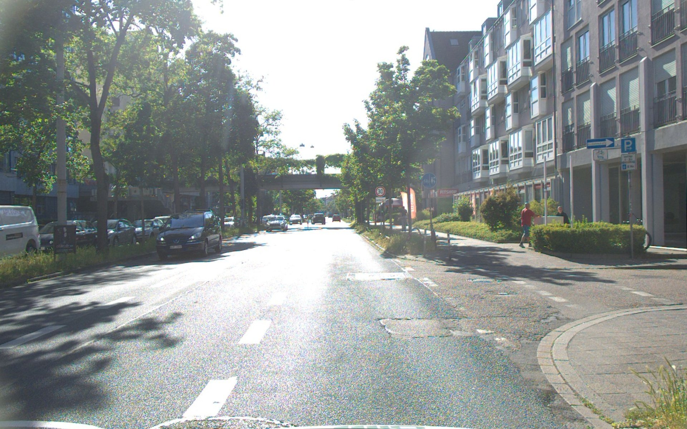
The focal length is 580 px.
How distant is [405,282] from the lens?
12.2 meters

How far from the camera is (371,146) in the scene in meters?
28.5

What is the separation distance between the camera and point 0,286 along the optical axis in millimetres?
13716

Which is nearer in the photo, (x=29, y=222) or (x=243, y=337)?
(x=243, y=337)

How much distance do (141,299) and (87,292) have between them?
2332 mm

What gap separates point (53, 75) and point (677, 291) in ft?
60.5

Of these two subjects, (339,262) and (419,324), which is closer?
(419,324)

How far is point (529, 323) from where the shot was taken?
26.0 feet

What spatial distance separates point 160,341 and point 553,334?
15.8 ft

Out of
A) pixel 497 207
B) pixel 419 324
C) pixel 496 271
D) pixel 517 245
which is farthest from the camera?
pixel 497 207

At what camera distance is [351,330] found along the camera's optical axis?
24.2ft

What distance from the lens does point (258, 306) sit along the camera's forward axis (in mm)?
9265

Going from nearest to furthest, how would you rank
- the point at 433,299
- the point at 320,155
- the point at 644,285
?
the point at 433,299
the point at 644,285
the point at 320,155

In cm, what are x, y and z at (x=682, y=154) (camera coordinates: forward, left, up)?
(2252, -1300, 211)

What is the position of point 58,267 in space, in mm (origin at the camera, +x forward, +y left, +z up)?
(17244, 8691, -1625)

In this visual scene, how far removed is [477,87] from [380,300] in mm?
41692

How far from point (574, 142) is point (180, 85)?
21.1m

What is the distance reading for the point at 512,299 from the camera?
32.4ft

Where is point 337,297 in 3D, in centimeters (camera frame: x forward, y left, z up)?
(1021, 19, -146)

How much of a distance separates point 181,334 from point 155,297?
12.0 ft

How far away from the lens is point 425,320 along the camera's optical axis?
323 inches

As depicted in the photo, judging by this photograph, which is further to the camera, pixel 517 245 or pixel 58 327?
pixel 517 245

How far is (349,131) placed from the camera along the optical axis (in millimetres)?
29542
